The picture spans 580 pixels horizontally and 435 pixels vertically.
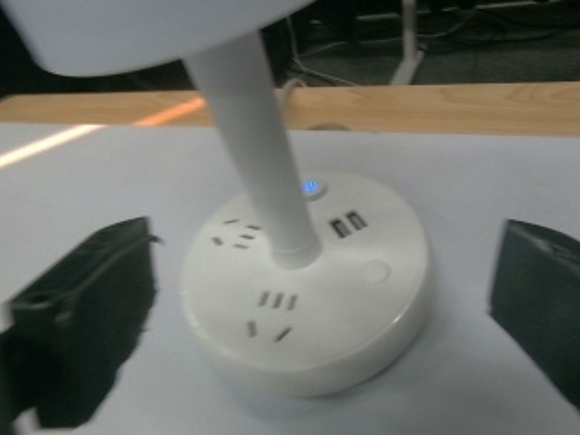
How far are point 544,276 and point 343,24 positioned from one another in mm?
1958

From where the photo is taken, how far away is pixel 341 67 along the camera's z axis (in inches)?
65.68

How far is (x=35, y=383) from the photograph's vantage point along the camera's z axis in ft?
0.199

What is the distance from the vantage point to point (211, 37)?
3.22 inches

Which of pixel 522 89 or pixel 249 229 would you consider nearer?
pixel 249 229

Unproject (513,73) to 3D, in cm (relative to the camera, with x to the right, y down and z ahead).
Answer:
(78.5, -50.6, 138.9)

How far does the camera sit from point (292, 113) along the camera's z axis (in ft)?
1.205

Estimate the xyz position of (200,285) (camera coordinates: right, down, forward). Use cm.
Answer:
(-4.2, 3.2, 18.2)

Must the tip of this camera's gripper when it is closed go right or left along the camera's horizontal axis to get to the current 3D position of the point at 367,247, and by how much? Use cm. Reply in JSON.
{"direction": "right", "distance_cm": 2.7}

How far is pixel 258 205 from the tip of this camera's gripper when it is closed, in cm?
4.6

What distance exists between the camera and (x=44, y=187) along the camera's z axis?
1.110 feet

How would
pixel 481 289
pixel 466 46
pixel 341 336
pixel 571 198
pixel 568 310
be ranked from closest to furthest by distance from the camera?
pixel 568 310 → pixel 341 336 → pixel 481 289 → pixel 571 198 → pixel 466 46

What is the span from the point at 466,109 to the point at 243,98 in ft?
0.834

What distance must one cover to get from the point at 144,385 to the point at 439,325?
0.140 metres

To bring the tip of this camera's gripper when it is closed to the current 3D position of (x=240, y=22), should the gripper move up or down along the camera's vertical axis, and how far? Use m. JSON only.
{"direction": "up", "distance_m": 0.047}

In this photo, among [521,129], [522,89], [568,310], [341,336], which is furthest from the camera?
[522,89]

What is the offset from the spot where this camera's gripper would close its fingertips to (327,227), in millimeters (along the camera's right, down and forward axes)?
(11, -2, 76)

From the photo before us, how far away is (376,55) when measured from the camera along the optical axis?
1674 millimetres

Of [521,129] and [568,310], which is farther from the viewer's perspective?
[521,129]

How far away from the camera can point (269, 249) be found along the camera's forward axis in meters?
0.187

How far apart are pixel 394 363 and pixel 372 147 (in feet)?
0.500

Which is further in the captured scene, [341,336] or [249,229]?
[249,229]

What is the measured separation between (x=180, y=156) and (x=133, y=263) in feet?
0.838

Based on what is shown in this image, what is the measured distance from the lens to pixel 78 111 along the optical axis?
0.488 meters

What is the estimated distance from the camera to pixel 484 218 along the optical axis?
8.28 inches

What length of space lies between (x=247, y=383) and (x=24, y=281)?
0.623ft

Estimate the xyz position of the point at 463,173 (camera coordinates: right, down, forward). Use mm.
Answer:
(103, -26, 236)
